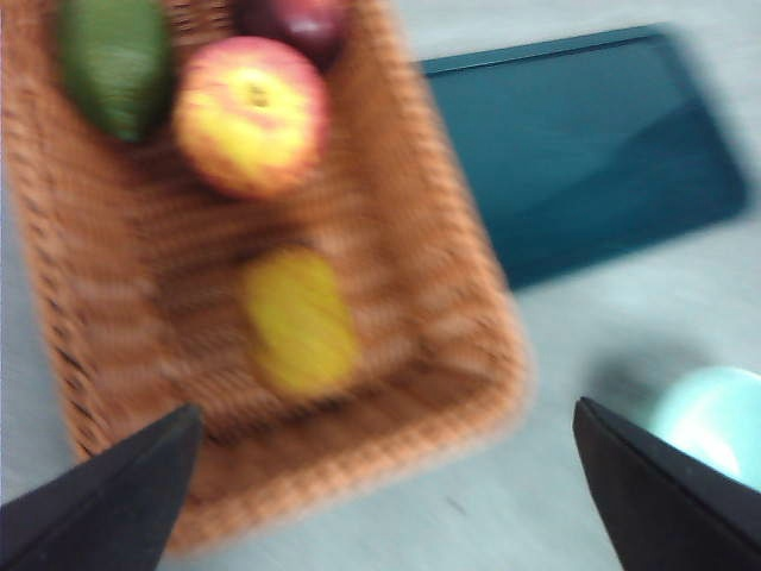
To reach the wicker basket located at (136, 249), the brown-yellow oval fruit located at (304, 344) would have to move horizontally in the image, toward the left.
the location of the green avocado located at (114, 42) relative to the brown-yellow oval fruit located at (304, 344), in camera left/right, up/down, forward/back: 88 millimeters to the left, 138 millimeters up and 6 millimeters forward
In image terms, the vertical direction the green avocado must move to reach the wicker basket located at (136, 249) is down.
